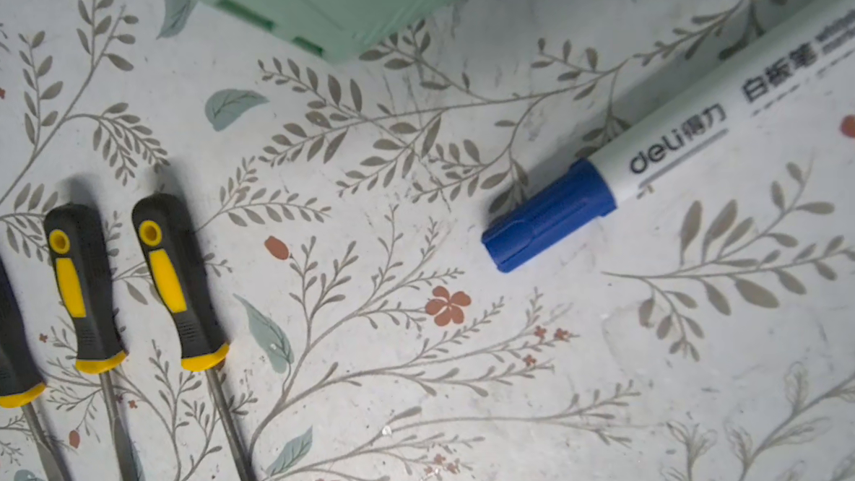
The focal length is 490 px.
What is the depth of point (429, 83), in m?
0.157
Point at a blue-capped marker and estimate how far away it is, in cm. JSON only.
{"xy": [812, 38], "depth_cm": 12.1}
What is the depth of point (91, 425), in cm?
21.9
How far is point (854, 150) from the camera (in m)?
0.139
